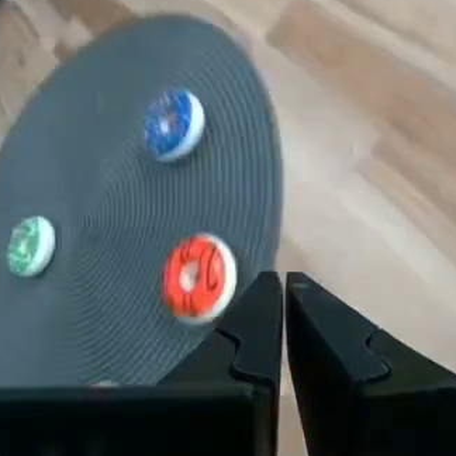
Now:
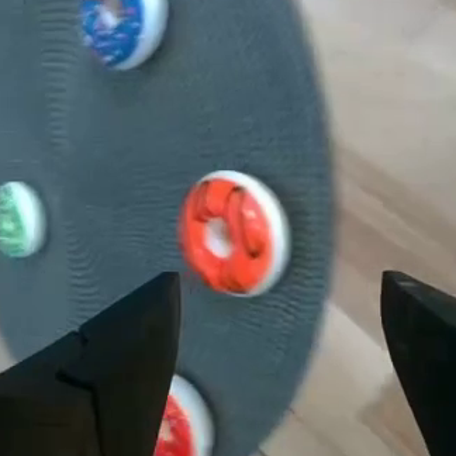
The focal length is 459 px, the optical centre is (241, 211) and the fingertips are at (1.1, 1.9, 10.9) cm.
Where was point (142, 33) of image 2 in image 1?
[182, 142]
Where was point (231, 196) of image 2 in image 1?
[206, 249]
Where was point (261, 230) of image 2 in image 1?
[219, 274]
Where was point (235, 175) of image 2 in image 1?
[213, 237]
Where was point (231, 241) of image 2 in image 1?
[198, 278]
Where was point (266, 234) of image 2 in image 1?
[222, 278]
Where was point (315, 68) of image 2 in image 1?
[280, 189]
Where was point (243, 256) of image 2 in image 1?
[203, 289]
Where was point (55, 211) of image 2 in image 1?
[64, 246]
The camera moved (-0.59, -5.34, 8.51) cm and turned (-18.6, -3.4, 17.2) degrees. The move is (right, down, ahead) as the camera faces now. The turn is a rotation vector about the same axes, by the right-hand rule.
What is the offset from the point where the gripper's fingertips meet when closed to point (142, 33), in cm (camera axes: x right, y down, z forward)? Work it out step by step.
In image 1: (182, 142)
Lens distortion: small
Without the rotation = (182, 142) rotated by (18.6, 3.4, -17.2) degrees = (162, -1)
Parallax in y = -1 - 33 = -34 px
Pixels from centre = -1 - 211 = -212 px
Depth = (focal length * move down - pixels from centre * move ahead) / parallax = (459 * (-5.34) - (-212) * 8.51) / (-34) = (-2451.06 - (-1804.12)) / (-34) = -646.94 / (-34) = 19.0 cm
Right of the camera = (x - centre x) * depth / focal length = (142 - 241) * 19.0 / 459 = -4.1 cm
Down from the camera = (y - centre y) * depth / focal length = (33 - 211) * 19.0 / 459 = -7.4 cm
From the fingertips = (right, down, depth) - fingertips = (-4.1, -7.4, 19.0) - (1.1, 1.9, 10.9) = (-5.2, -9.3, 8.1) cm
Between the fingers? no
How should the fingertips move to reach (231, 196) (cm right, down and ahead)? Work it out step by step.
In image 1: (206, 249)
Lens distortion: small
Without the rotation = (206, 249) rotated by (18.6, 3.4, -17.2) degrees = (223, 105)
Parallax in y = 105 - 196 = -91 px
Pixels from centre = 105 - 211 = -106 px
Depth = (focal length * move down - pixels from centre * move ahead) / parallax = (459 * (-5.34) - (-106) * 8.51) / (-91) = (-2451.06 - (-902.06)) / (-91) = -1549 / (-91) = 17.0 cm
Right of the camera = (x - centre x) * depth / focal length = (231 - 241) * 17.0 / 459 = -0.4 cm
Down from the camera = (y - centre y) * depth / focal length = (196 - 211) * 17.0 / 459 = -0.6 cm
From the fingertips = (right, down, depth) - fingertips = (-0.4, -0.6, 17.0) - (1.1, 1.9, 10.9) = (-1.5, -2.5, 6.1) cm
Between the fingers? no
